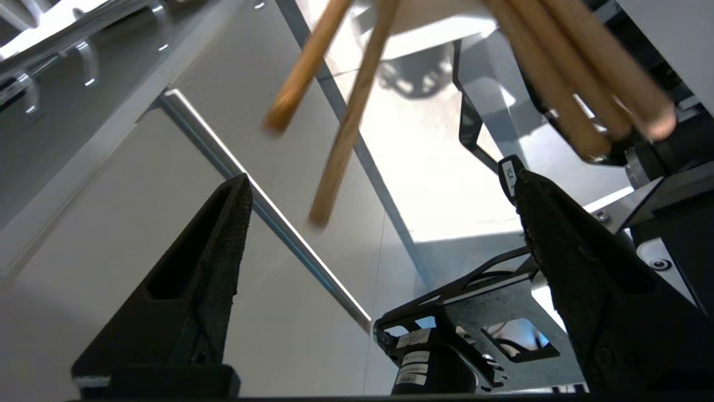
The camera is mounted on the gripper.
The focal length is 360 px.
**Range to the surface at (117, 234) (cm)?**
32.6

**Which of the surface at (459, 326) and the surface at (215, 181) is the camera farther from?**
surface at (215, 181)

**What's the range from the camera to the surface at (502, 87) (cm)?**
52.3

**I'd like to know the distance between the surface at (502, 87) and the surface at (60, 373). Use cm.**
58.7

